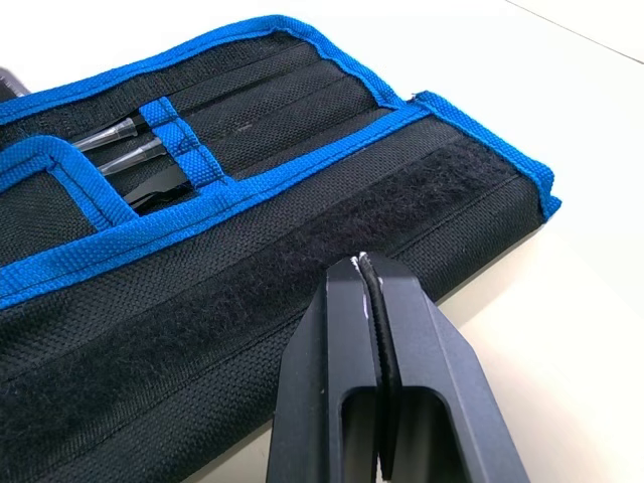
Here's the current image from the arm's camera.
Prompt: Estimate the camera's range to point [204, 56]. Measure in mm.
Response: Roughly 167 millimeters from the viewpoint.

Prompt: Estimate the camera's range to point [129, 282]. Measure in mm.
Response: Roughly 96 millimeters from the viewpoint.

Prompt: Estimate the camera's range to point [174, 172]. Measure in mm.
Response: Roughly 122 millimeters from the viewpoint.

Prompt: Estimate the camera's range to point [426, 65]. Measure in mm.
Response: Roughly 168 millimeters from the viewpoint.

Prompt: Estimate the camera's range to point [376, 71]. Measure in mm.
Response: Roughly 165 millimeters from the viewpoint.

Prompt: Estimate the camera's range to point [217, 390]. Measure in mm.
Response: Roughly 83 millimeters from the viewpoint.

